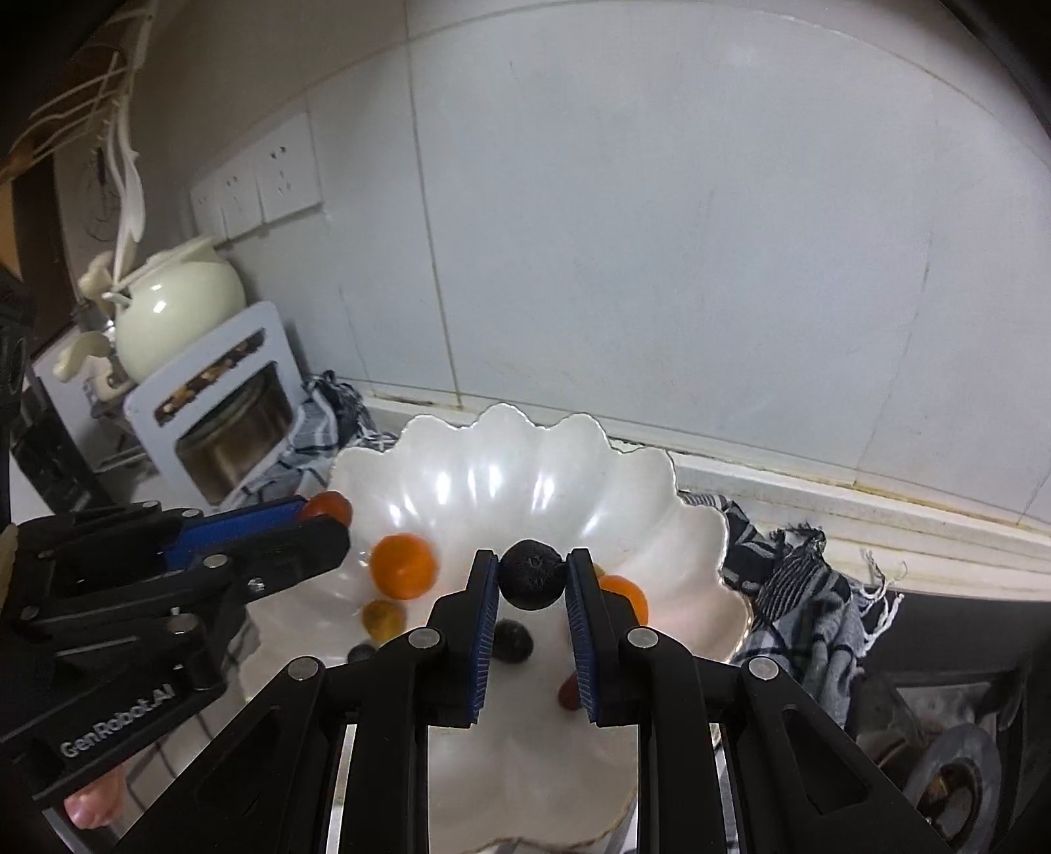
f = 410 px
I'd like to know the distance between the dark round fruit at (531, 573) and the white scalloped bowl at (538, 775).

About 5.3 inches.

checking depth order, the white scalloped bowl or the dark round fruit at (531, 573) nearer the camera?

The nearer one is the dark round fruit.

Estimate the dark round fruit at (531, 573)'s real width, not how big it looks in the image.

Maybe 0.8 inches.

